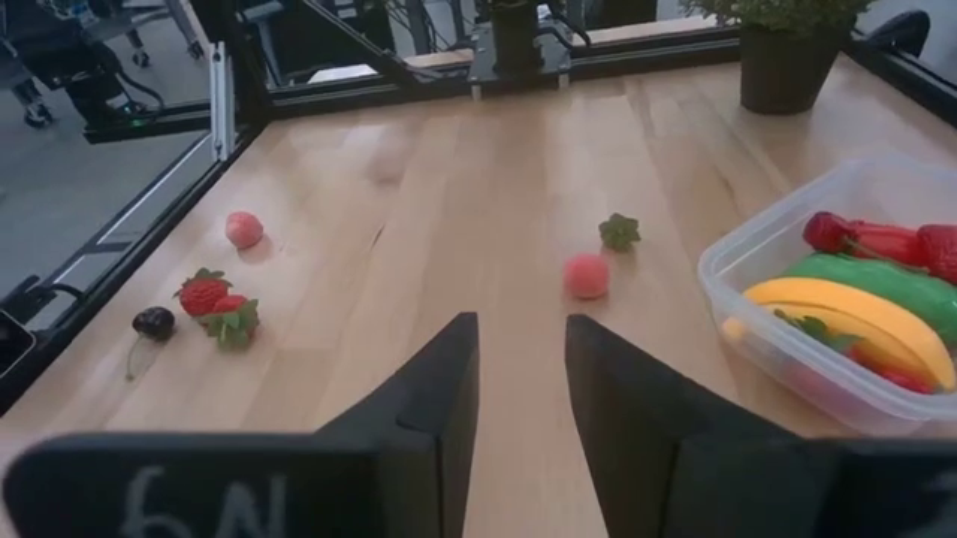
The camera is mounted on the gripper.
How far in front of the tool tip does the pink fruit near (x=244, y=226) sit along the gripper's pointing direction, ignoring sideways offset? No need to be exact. Roughly 32 centimetres
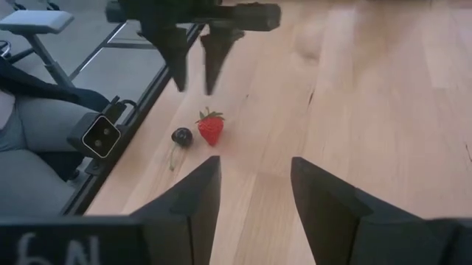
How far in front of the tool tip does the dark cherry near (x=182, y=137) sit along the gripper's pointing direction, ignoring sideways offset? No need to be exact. Roughly 18 centimetres
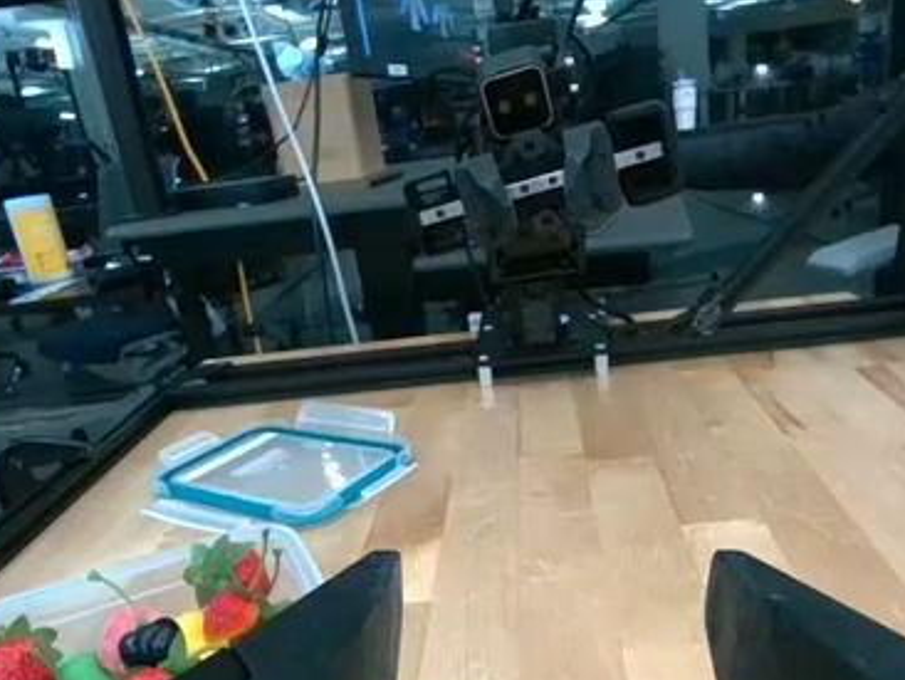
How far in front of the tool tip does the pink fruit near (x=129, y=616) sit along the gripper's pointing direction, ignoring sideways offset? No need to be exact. Roughly 21 centimetres
